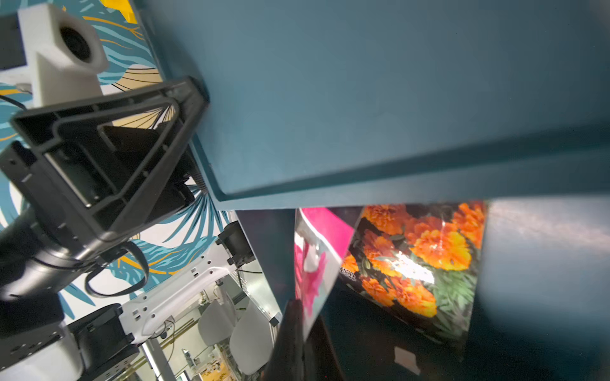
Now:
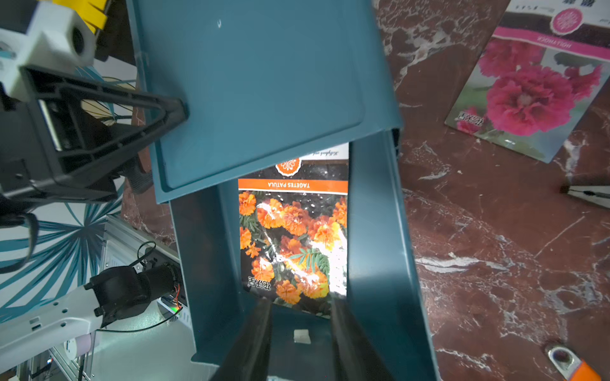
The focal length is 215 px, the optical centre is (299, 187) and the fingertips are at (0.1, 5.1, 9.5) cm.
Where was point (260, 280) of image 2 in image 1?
[342, 267]
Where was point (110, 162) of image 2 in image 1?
[149, 192]
